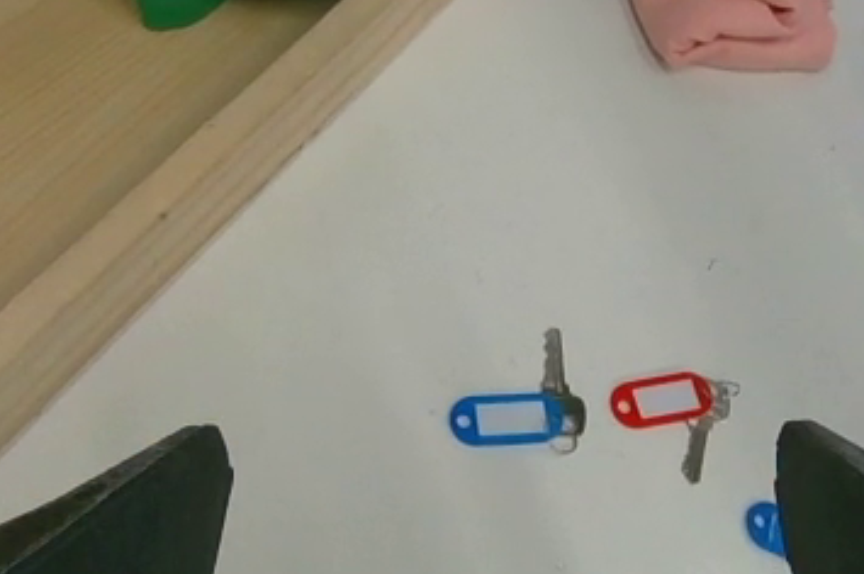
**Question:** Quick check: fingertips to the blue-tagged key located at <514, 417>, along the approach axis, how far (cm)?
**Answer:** 14.3 cm ahead.

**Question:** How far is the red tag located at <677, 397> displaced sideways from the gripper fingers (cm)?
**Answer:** 7.8 cm to the right to line up with the red tag located at <677, 397>.

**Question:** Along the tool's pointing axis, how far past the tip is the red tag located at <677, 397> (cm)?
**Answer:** 16.2 cm along the approach axis.

